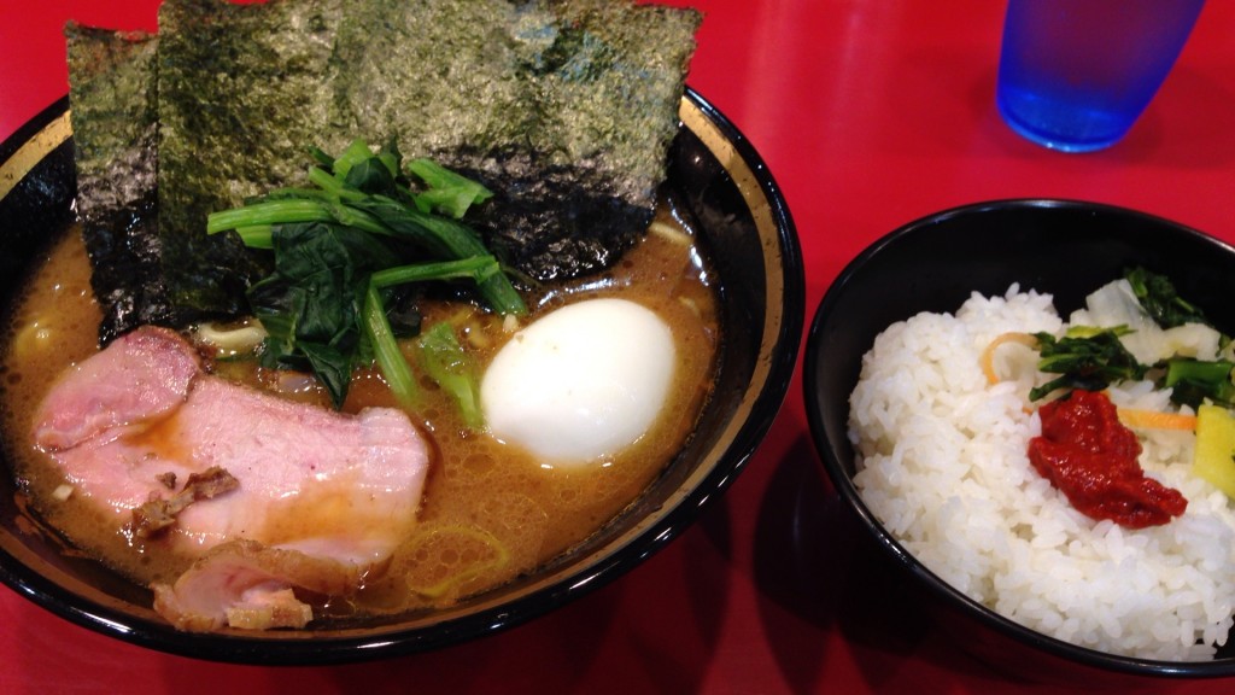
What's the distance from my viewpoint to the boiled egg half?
274 mm
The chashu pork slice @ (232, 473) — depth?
255 mm
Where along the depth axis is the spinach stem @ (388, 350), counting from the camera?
279 mm
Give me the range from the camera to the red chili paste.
260 mm
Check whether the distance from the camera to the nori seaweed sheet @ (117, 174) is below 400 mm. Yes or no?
Yes
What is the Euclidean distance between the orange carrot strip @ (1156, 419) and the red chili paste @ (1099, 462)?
27 mm
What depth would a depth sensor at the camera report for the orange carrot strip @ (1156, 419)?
274 mm
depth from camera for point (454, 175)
289 mm
